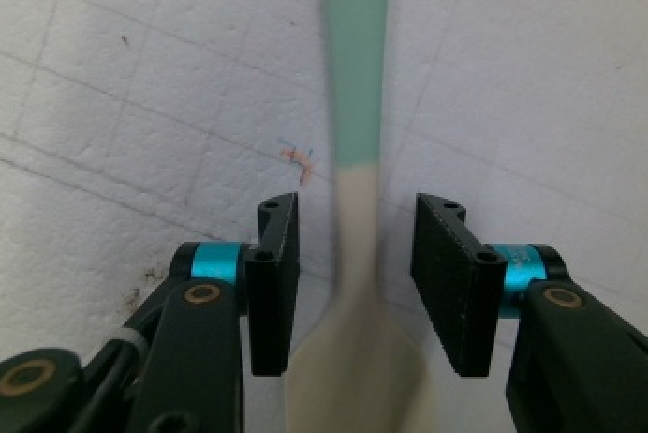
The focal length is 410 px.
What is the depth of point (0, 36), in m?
0.101
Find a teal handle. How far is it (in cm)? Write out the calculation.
Pixel: (364, 102)
Opposite edges: (332, 74), (381, 74)
Size in the image = 381 - 332 = 49 px
True size ≈ 1.3 cm
Depth = focal length * true size / size in the image = 410 * 1.3 / 49 = 10.9 cm
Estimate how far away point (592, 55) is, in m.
0.105
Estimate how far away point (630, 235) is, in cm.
11.0
